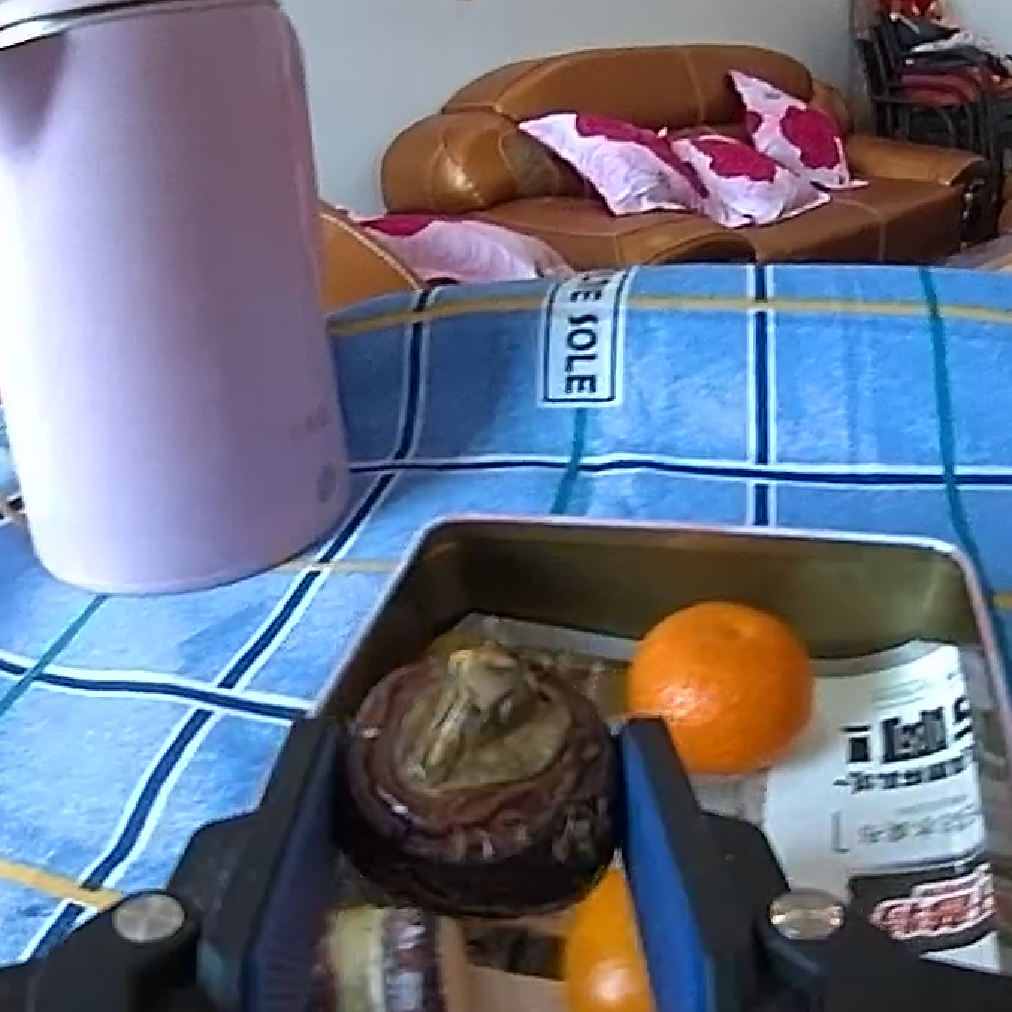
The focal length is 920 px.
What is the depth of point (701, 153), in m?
2.357
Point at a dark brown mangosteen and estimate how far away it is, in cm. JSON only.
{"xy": [479, 784], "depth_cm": 10.3}
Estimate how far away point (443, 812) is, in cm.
10.2
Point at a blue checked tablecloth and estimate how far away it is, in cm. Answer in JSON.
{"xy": [803, 419], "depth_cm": 35.5}
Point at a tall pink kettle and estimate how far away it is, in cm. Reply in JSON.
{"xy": [147, 281], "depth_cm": 27.6}
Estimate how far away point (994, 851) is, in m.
0.161
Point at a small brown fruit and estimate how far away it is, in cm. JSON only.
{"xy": [386, 990], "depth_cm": 14.5}
